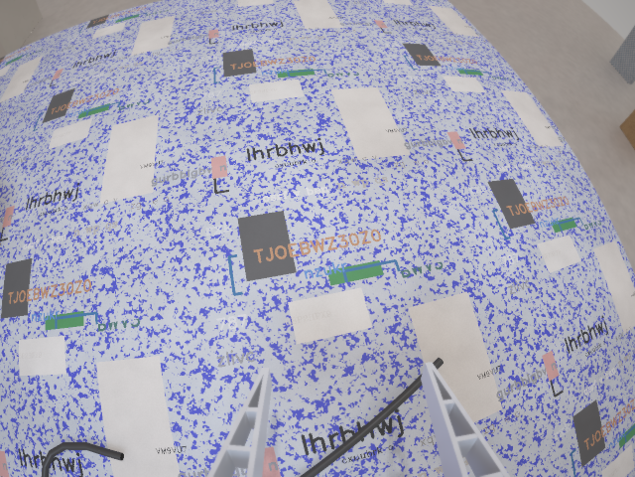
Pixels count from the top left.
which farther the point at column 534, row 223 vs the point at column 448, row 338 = the point at column 534, row 223
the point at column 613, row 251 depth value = 227 mm
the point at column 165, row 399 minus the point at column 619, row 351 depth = -27 mm
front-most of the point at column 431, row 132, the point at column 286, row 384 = the point at column 286, row 384
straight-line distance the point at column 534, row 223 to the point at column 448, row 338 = 125 mm
